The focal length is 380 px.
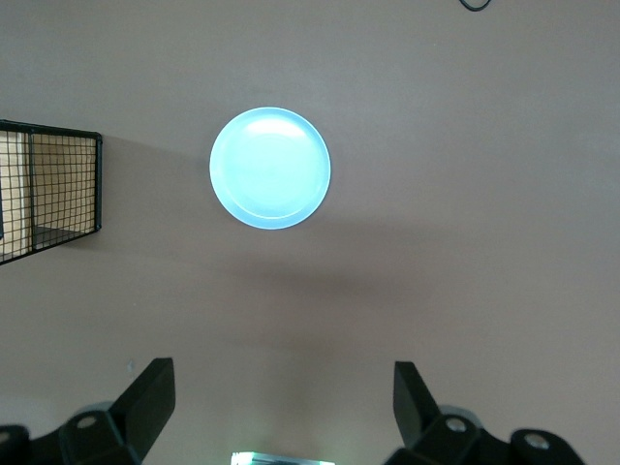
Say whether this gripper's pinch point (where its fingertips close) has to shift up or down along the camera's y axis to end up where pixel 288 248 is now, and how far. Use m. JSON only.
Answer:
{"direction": "up", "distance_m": 0.036}

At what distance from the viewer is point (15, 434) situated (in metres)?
0.10

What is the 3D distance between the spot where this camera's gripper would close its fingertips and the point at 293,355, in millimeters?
522

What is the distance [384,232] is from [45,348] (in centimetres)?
63.7

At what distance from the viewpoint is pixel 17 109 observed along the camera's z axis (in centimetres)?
58.1

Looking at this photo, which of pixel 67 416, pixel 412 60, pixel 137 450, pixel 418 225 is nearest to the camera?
pixel 137 450

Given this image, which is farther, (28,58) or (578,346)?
(578,346)

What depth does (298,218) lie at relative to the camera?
1.969 feet

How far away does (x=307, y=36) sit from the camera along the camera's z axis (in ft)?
1.80

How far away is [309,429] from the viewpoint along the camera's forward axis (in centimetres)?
69.5

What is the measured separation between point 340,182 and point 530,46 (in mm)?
342

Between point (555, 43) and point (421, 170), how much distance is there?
263 mm

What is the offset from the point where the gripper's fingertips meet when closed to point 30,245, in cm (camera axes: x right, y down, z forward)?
(-34.7, -4.5, 30.7)

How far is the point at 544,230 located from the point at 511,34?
0.31 metres

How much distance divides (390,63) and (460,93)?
0.378 feet

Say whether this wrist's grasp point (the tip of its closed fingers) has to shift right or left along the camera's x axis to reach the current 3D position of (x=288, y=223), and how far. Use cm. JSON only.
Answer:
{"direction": "left", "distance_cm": 2.8}

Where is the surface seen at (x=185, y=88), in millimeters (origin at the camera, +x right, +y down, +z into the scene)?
(-194, -222, 569)

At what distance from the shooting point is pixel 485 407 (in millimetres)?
678

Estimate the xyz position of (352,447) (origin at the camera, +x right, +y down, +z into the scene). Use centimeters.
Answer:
(7.5, 40.2, 70.2)

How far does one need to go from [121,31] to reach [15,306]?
0.50 metres

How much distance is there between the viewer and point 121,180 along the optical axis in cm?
60.3

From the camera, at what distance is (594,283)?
2.045ft

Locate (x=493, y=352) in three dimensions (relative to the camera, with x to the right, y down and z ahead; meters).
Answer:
(0.318, 0.207, 0.654)

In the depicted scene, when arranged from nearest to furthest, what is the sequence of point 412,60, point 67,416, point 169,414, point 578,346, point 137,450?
point 137,450, point 169,414, point 412,60, point 578,346, point 67,416

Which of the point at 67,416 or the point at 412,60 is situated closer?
the point at 412,60

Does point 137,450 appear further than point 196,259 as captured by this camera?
No

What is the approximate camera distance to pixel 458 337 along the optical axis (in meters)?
0.65
